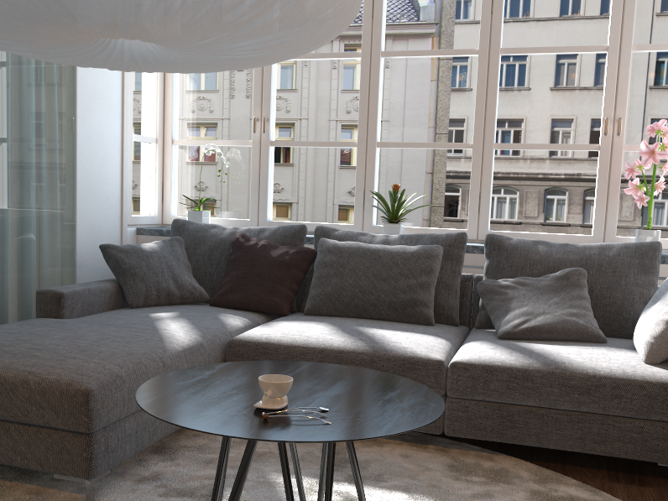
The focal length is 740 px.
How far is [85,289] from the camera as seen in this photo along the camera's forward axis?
11.6 feet

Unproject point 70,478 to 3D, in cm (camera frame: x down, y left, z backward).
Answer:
(74, 85, -233)

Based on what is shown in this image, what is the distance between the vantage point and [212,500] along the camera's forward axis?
1.96 meters

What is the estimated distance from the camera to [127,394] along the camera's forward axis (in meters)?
2.45

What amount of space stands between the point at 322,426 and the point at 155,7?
1127mm

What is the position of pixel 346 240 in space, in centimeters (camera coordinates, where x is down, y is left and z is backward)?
(-5, -6, -397)

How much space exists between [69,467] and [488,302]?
6.72 ft

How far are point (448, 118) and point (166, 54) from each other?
190 ft

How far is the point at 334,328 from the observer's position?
3362 millimetres

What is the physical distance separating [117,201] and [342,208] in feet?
190

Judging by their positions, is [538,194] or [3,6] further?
[538,194]

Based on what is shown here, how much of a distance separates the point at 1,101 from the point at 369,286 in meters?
1.95

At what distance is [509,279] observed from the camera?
358 centimetres

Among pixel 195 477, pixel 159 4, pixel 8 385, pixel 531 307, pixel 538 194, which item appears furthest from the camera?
pixel 538 194

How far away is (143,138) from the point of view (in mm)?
4694

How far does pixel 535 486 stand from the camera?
8.80ft

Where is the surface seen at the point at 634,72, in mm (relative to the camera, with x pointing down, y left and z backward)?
(-12407, -21042, -53569)

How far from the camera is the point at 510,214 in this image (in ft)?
190

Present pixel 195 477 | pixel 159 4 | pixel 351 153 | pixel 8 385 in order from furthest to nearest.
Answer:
pixel 351 153 → pixel 195 477 → pixel 8 385 → pixel 159 4

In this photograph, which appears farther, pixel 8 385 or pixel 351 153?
pixel 351 153

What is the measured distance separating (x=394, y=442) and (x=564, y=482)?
706mm

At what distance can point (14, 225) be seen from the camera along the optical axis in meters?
3.56

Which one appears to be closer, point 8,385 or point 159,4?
point 159,4
